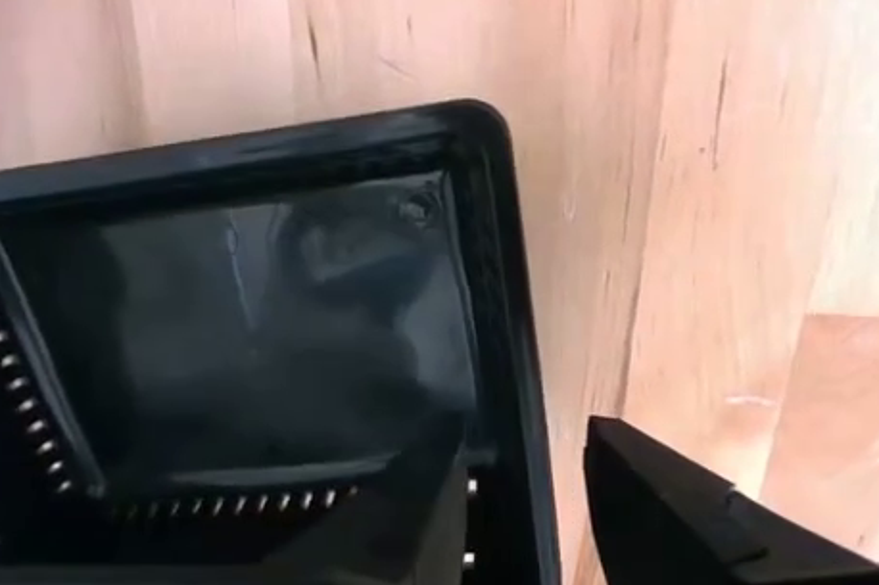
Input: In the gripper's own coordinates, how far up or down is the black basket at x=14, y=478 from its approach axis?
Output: Down by 4.8 cm.
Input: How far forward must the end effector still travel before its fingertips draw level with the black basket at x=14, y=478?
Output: 5.6 cm.
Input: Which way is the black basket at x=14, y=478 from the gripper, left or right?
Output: Left.
